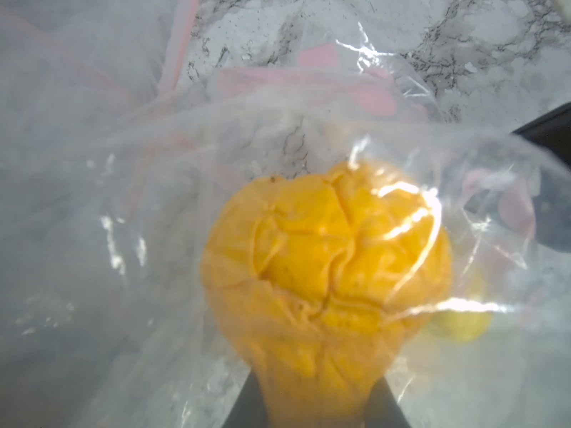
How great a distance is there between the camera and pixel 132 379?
0.137 m

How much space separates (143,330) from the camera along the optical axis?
14.2 cm

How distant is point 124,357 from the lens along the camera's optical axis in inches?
5.45

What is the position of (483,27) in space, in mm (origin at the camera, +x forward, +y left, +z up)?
(244, -214, 188)

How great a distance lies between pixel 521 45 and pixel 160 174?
0.389 m

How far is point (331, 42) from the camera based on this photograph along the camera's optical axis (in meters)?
0.201

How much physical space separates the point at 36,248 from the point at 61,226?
0.015 metres

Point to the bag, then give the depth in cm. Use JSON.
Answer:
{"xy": [127, 186], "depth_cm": 15.5}

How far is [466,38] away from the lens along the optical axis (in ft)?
0.772

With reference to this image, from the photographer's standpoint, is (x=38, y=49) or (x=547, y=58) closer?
(x=38, y=49)

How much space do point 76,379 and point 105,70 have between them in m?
0.169

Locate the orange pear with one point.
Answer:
(325, 251)

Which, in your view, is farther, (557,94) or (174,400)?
(557,94)

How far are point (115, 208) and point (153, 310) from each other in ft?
0.198

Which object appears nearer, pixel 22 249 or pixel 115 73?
pixel 22 249

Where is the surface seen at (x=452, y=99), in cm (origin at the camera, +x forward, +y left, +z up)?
(21.8, -16.0, 10.2)

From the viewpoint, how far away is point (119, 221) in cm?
15.0

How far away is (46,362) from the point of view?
0.435 feet

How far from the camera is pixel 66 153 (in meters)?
0.152
